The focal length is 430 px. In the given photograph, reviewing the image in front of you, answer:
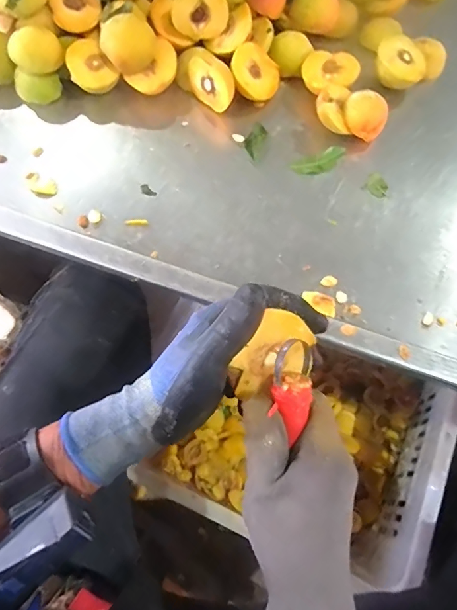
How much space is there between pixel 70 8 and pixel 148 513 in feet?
2.42

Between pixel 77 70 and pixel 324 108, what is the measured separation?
0.951 ft

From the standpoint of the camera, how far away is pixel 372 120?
1.583 feet

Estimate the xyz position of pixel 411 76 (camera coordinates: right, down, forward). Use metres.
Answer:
(0.218, -0.273, 0.518)

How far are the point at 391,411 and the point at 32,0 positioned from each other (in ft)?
2.29

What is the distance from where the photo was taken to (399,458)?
59.5 cm

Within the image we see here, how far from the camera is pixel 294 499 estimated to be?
24.6 centimetres

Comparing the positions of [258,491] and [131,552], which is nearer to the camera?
[258,491]

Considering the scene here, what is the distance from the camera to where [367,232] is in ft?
1.53

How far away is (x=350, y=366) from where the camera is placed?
666 millimetres

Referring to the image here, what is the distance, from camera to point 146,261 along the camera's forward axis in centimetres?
39.3

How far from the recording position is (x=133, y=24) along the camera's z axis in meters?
0.49

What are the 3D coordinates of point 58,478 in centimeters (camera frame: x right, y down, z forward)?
(-10.9, 11.1, 27.9)

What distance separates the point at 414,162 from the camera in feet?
1.65

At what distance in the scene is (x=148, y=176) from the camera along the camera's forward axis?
485 mm

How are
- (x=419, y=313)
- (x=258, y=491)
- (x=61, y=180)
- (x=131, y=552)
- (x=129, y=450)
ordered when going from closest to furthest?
(x=258, y=491)
(x=129, y=450)
(x=131, y=552)
(x=419, y=313)
(x=61, y=180)

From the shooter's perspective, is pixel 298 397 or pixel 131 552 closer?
pixel 298 397

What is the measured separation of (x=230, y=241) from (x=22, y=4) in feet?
1.20

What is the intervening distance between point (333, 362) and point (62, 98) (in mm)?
520

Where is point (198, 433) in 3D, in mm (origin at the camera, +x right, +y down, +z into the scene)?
(-41, 176, 595)

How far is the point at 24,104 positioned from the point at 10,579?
0.50 metres

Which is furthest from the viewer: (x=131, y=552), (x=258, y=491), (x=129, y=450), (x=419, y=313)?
(x=419, y=313)

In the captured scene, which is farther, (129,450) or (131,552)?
(131,552)
